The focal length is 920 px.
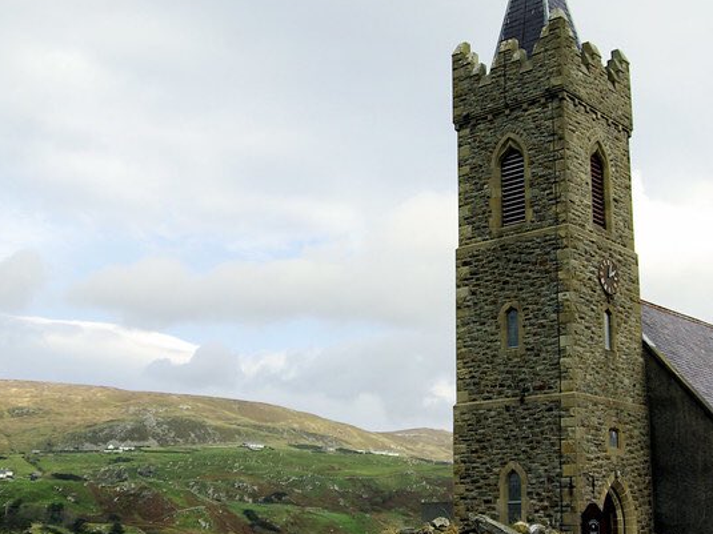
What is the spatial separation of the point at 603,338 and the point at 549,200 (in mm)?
4922

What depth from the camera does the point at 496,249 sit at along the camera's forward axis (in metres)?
30.8

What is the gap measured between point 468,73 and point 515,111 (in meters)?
2.51

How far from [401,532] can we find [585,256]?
11.0 meters

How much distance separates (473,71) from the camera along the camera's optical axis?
107 ft

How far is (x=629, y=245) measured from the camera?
32825 mm

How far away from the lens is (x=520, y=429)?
2884cm

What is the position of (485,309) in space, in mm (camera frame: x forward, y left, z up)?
(30627, -4334, -1422)

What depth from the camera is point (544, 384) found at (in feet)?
93.9

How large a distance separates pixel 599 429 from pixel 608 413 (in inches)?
35.6

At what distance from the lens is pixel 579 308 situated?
1147 inches

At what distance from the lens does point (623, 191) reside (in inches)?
1291

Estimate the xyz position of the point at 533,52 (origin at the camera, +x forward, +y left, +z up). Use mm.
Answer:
(31082, -6027, 7267)

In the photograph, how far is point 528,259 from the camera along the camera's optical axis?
29972 mm

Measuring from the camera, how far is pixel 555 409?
28.2 m

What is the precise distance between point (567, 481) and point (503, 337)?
5.14 meters

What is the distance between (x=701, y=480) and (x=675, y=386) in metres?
3.26

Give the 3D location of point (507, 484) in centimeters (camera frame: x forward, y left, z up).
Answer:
(2894, -478, -686)
